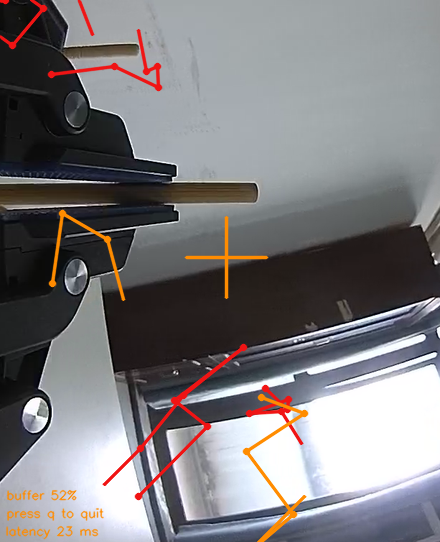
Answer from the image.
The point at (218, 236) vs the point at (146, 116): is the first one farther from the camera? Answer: yep
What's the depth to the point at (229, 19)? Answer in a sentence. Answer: Its depth is about 0.87 m.
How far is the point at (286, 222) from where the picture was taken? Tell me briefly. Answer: Close to 1.94 m.
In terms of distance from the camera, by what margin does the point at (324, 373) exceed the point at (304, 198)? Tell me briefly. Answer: 1.35 m, approximately.
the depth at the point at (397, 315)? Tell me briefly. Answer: Somewhere near 2.22 m.
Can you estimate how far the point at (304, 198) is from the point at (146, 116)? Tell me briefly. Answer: 0.84 m
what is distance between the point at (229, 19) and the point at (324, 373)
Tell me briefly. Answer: Straight line: 2.70 m.
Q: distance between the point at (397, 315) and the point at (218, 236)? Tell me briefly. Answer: Best guess: 1.06 m.
